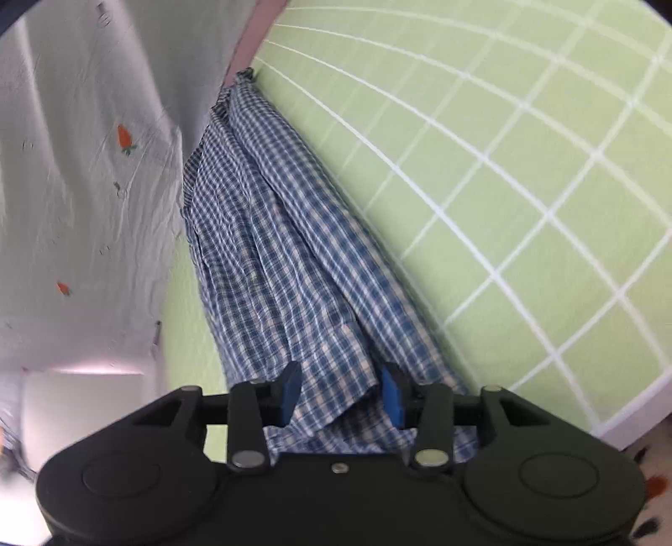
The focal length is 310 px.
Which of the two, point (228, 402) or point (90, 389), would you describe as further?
point (90, 389)

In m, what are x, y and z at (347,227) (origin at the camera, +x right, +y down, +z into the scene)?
(0.004, -0.037, 0.183)

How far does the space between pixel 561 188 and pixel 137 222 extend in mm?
818

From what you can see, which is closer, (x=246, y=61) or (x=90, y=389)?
(x=246, y=61)

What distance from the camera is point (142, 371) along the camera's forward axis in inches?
38.52

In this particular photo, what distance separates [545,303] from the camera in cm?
11.0

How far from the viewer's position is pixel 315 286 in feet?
0.600

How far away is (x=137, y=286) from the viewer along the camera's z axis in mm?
781

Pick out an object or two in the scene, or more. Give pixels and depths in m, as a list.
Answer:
- shirt (294, 261): 0.212 m

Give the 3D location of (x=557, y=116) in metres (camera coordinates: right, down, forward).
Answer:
(0.102, -0.082, 0.103)

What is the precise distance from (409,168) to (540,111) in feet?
0.283

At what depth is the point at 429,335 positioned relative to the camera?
0.136 metres

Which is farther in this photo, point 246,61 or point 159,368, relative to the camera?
point 159,368

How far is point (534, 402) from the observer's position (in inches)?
4.25

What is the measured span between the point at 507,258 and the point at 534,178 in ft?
0.131

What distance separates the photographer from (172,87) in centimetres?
44.3

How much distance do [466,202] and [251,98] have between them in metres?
0.335

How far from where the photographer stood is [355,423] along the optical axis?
0.483ft
